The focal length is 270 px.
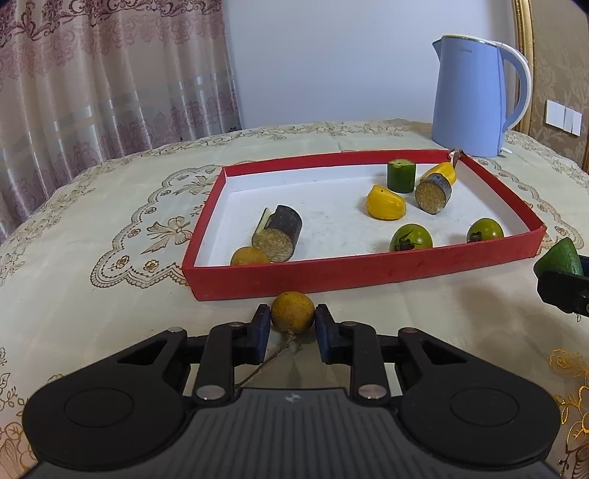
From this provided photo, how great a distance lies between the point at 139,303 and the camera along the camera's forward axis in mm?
198

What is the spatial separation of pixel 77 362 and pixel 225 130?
4.367ft

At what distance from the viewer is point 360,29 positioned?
34.62 inches

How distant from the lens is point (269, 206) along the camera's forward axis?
29.5cm

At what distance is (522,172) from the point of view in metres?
0.346

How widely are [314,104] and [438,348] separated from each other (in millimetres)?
1266

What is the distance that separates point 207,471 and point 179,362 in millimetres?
54

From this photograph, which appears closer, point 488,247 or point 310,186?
point 488,247

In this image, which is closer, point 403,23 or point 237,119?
point 403,23

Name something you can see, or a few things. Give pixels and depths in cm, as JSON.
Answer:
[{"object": "embroidered cloth", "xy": [110, 206], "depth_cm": 36.3}, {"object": "light blue kettle", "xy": [479, 95], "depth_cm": 35.3}, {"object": "red tray", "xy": [361, 271], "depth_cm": 17.9}, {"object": "small brown longan", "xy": [249, 256], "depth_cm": 19.2}, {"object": "green cylinder", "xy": [401, 176], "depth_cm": 28.4}]

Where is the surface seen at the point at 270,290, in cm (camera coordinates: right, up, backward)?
(-1.5, -3.2, -18.8)

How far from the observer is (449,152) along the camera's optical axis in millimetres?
321

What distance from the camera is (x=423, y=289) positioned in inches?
7.30

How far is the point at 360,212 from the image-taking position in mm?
272

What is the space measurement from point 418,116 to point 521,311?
116.8 centimetres

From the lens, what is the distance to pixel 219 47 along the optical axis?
3.426 ft

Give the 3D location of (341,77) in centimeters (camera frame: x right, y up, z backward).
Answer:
(21.7, 73.5, -103.7)

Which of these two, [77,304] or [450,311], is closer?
[450,311]
